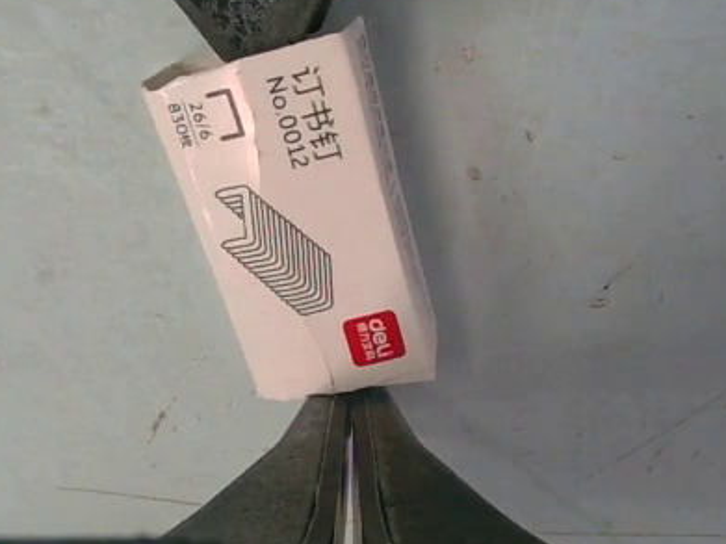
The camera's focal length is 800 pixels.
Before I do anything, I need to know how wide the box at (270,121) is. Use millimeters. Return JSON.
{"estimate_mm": 30}
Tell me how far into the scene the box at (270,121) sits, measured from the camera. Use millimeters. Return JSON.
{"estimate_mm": 111}
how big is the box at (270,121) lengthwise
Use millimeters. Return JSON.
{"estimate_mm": 52}
